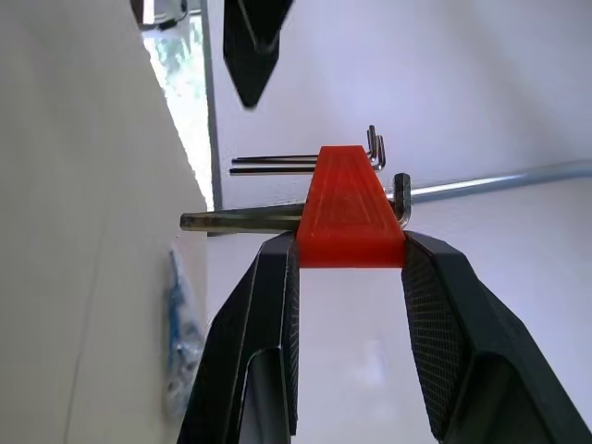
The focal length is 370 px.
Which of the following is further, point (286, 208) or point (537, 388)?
point (286, 208)

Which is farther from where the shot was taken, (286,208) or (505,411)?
(286,208)

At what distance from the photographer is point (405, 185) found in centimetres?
12.8

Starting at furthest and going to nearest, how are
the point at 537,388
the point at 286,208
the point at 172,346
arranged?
1. the point at 172,346
2. the point at 286,208
3. the point at 537,388

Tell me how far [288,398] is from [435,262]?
40 millimetres

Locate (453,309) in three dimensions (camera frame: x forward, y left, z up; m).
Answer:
(0.065, -0.029, -0.016)

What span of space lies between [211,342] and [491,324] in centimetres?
4.9

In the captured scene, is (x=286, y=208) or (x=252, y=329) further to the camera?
(x=286, y=208)

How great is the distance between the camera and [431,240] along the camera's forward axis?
8.9 centimetres

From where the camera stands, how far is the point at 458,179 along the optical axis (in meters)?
0.911

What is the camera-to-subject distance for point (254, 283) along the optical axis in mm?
72

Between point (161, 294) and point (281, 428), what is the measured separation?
39.1 cm

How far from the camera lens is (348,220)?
0.102m

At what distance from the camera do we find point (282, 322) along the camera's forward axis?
0.063 metres

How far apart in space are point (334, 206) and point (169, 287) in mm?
395

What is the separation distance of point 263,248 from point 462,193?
3.016 feet

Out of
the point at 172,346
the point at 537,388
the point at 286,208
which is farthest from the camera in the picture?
the point at 172,346

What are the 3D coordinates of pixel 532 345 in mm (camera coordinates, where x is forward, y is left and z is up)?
(61, -40, -21)

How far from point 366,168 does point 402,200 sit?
1.7 cm

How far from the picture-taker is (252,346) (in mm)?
60

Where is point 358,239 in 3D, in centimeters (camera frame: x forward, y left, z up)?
(9.5, -1.7, -0.5)

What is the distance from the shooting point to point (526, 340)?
0.199 ft

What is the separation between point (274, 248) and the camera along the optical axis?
0.283ft
